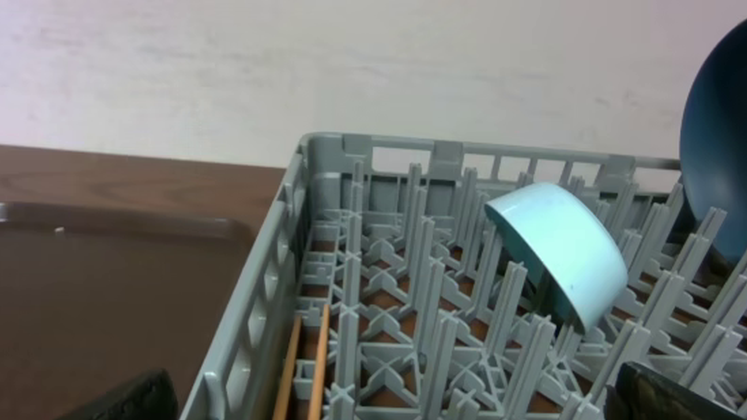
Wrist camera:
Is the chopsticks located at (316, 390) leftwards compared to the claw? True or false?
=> True.
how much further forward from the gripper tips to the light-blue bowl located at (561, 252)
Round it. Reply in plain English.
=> Estimated 0.17 meters.
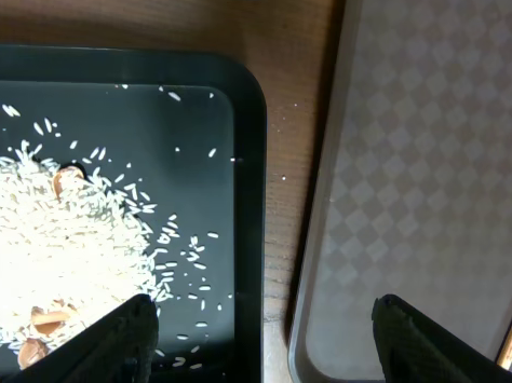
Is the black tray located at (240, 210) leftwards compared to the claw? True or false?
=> True.
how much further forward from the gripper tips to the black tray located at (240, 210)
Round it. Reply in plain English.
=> Estimated 0.10 meters.
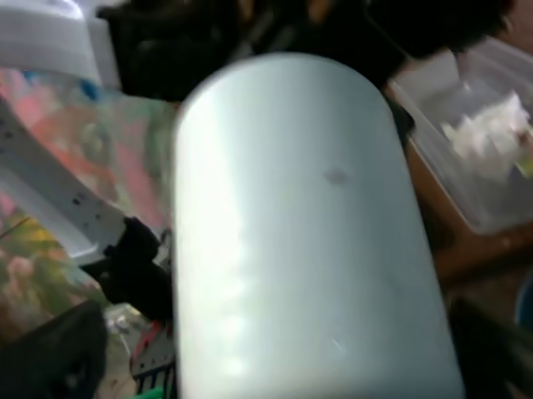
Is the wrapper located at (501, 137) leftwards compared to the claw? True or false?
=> False.
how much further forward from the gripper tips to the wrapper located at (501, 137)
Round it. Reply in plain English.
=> Estimated 0.33 meters.
